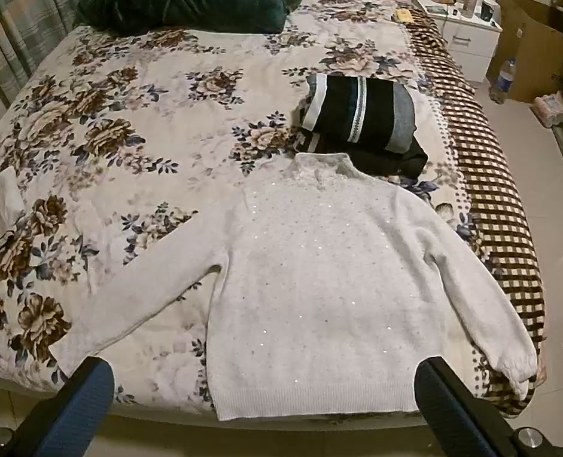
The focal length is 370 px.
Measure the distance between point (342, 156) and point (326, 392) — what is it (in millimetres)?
515

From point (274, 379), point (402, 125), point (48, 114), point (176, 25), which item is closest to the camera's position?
point (274, 379)

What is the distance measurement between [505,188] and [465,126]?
0.768ft

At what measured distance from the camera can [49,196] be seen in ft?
2.801

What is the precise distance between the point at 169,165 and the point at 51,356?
54.6 centimetres

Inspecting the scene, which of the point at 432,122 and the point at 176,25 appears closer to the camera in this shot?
the point at 432,122

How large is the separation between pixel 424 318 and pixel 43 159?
3.600 feet

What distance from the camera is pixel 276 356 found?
651 millimetres

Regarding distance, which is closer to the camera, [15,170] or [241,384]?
[241,384]

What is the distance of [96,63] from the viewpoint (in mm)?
1183

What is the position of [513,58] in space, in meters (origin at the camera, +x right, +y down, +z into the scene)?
(1.281, -0.956, 1.570)

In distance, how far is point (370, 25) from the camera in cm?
130.6

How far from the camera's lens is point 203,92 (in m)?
1.059

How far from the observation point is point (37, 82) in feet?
3.786

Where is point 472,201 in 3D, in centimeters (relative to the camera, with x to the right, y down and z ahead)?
(46.3, -7.1, 80.4)

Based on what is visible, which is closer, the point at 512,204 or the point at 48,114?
the point at 512,204

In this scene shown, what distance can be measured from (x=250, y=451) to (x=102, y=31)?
1.752 m

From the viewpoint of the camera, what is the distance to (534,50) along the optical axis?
1.469m

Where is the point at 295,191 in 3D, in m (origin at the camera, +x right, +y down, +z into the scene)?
(0.032, -0.085, 0.839)

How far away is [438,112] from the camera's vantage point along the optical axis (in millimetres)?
982

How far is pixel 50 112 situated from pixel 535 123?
7.832 feet

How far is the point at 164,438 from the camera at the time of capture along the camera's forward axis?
934mm

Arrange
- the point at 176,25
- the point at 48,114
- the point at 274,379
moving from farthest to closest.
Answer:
the point at 176,25 > the point at 48,114 > the point at 274,379
